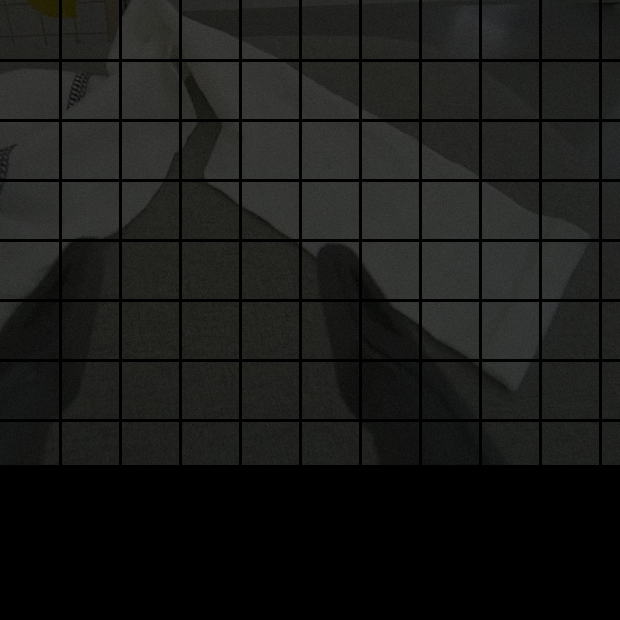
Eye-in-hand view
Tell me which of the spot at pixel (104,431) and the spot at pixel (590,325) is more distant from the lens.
The spot at pixel (590,325).
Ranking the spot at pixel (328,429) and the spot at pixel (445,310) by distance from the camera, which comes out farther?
The spot at pixel (445,310).
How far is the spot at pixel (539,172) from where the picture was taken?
About 32.4 centimeters.
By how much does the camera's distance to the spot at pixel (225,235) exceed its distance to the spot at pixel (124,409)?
About 5.9 centimeters.
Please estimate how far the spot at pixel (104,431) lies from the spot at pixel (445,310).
About 13.9 centimeters.
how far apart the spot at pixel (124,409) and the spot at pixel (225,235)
About 8.5 centimeters.
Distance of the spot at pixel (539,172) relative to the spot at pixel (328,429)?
About 20.8 centimeters.
